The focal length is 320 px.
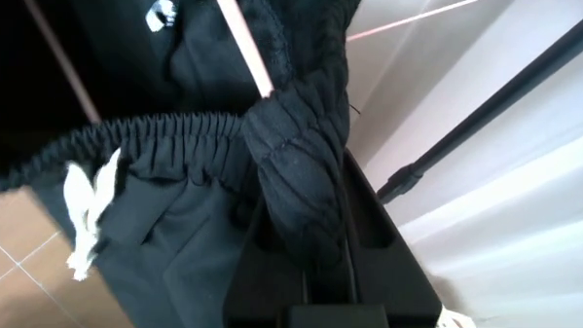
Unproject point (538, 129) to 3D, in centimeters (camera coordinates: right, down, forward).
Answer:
(46.5, -6.4, 58.9)

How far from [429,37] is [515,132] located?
10.13 inches

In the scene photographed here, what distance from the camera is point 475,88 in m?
0.629

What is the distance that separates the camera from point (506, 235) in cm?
81.4

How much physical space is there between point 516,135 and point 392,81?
27.9cm

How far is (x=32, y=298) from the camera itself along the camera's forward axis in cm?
97.7

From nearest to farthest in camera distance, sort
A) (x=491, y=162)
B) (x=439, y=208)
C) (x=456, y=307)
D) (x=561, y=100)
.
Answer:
(x=561, y=100), (x=491, y=162), (x=439, y=208), (x=456, y=307)

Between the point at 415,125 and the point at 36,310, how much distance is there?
4.140 ft

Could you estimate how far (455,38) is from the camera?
578mm

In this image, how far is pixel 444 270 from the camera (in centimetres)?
108.9

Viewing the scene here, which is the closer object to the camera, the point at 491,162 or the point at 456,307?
the point at 491,162

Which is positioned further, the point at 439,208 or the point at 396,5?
the point at 439,208

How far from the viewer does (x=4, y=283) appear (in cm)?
97.6

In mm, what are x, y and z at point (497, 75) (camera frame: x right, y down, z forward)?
(384, -165, 583)

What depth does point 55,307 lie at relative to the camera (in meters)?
0.982

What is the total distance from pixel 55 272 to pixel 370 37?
120.6 cm

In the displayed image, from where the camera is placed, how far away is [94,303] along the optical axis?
1015 millimetres

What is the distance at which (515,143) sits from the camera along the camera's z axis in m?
0.637

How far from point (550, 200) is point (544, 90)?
0.266 m

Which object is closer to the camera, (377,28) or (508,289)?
(377,28)

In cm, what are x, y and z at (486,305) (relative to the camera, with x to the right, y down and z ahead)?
(68.0, 49.3, 109.1)

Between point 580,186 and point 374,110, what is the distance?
45.4 cm

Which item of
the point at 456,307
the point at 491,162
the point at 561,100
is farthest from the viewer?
the point at 456,307
